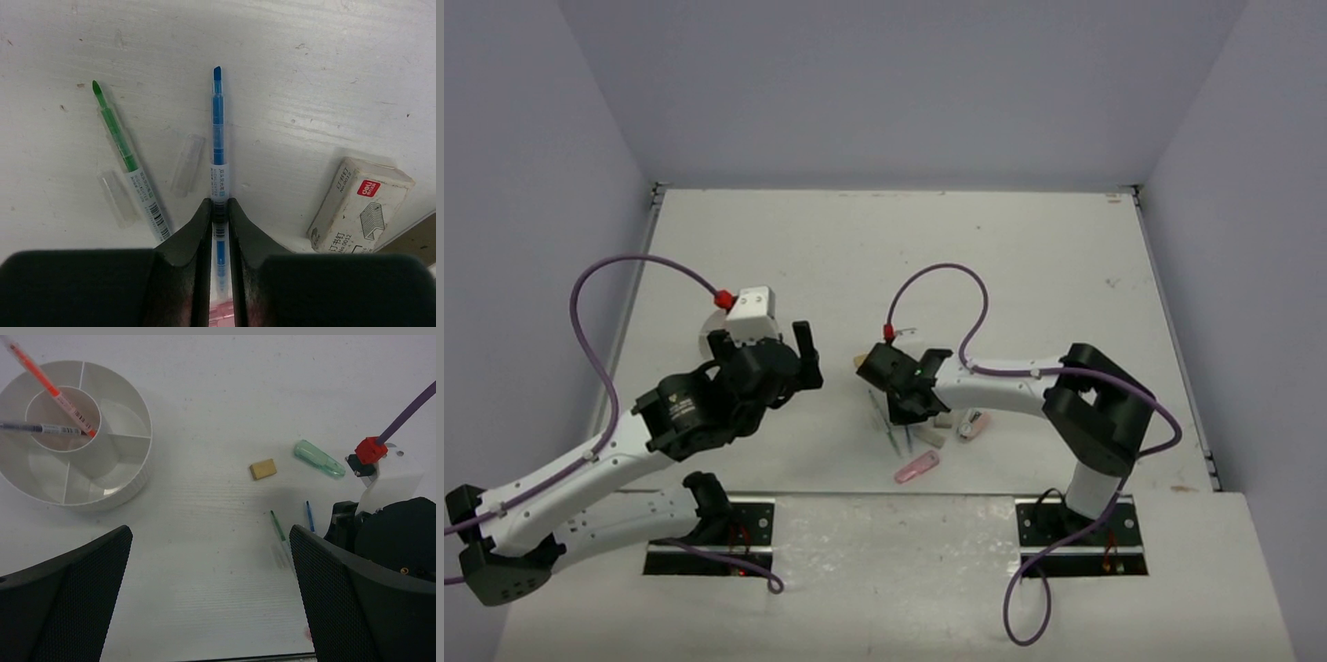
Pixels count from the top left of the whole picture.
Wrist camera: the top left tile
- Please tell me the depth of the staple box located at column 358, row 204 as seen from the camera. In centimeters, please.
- 13.0 cm.
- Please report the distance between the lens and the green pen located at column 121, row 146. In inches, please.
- Looks like 5.3 in.
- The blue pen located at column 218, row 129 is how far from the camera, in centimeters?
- I'd say 12.7 cm.
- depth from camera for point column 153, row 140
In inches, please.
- Its depth is about 5.3 in.
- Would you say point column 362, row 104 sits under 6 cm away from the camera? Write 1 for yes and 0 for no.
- 0
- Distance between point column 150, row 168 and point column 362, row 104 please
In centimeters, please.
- About 11.0 cm.
